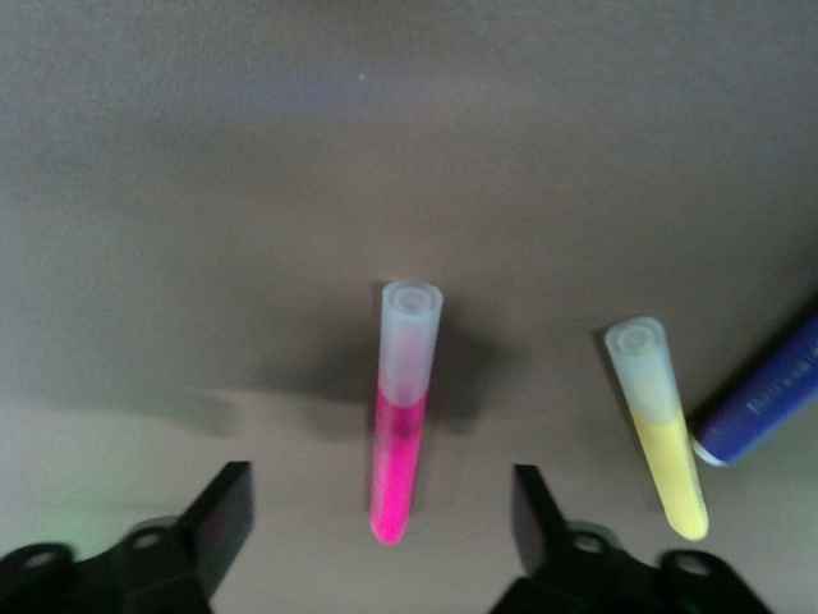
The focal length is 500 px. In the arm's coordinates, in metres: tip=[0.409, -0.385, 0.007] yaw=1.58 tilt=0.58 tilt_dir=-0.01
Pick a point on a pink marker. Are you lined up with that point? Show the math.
Pink marker: pixel (401, 411)
Where the gripper would land: (383, 468)
Gap right in the image ≈ 0.008 m
Gap up in the image ≈ 0.034 m
Image right, in the arm's axes = (cos(yaw), sin(yaw)) = (cos(1.58), sin(1.58)) = (-0.009, 1.000)
Image up, in the arm's axes = (-sin(yaw), cos(yaw)) = (-1.000, -0.009)
Move = gap right × image right + gap up × image up = 0.008 × (-0.009, 1.000) + 0.034 × (-1.000, -0.009) = (-0.034, 0.008) m
Goal = tip + move = (0.409, -0.385) + (-0.034, 0.008) = (0.375, -0.377) m
Length of the move = √((-0.034)² + 0.008²) = 0.035 m
Lined up (within 0.02 m)? 0.035 ≥ 0.02, so no
